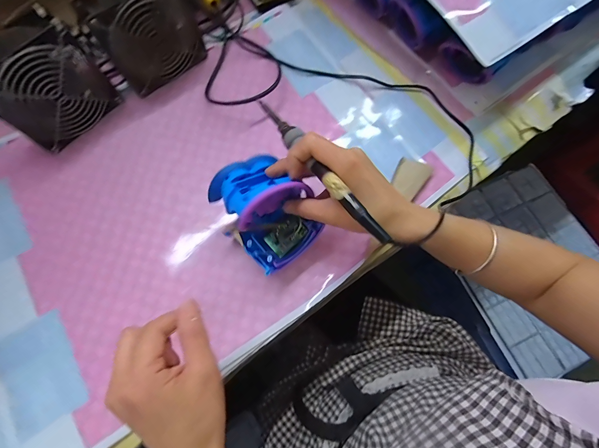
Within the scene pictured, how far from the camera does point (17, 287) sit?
13.55 inches

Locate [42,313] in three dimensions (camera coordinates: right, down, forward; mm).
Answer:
(-292, 102, 341)

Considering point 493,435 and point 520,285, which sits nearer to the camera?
point 493,435

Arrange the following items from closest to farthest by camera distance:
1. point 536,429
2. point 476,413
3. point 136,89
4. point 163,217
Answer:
point 536,429 < point 476,413 < point 163,217 < point 136,89

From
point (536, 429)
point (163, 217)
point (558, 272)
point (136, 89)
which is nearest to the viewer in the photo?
point (536, 429)

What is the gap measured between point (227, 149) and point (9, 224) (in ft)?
0.917

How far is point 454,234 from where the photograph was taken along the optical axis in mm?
289

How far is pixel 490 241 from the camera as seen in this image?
29.7cm

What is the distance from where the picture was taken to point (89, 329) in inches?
12.90

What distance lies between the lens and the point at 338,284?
0.348 metres

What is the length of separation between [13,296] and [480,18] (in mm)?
622

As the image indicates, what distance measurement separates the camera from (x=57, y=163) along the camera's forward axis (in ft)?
1.307

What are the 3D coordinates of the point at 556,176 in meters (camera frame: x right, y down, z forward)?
(0.897, -0.168, 1.048)

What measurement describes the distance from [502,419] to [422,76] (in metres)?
0.421

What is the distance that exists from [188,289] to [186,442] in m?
0.167

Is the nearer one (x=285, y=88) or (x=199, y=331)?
(x=199, y=331)

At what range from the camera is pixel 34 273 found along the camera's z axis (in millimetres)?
352

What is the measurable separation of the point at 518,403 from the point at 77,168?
0.519 meters

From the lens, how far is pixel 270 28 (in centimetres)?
46.3

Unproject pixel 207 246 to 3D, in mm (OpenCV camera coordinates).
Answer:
(-113, 27, 365)

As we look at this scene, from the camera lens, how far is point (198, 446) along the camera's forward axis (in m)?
0.208

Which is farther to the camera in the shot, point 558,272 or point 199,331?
point 558,272

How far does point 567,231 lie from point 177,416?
1.075 metres
